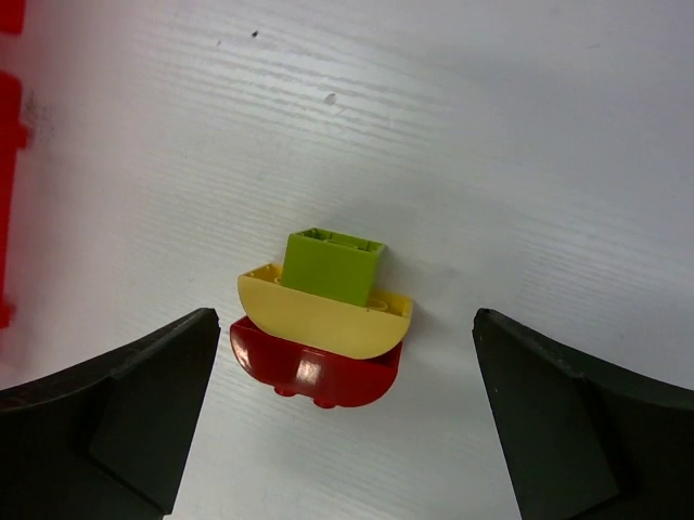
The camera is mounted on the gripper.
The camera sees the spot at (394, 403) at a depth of 18.1 centimeters.
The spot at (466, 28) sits 15.6 centimeters from the camera.
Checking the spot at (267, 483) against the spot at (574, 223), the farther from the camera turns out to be the spot at (267, 483).
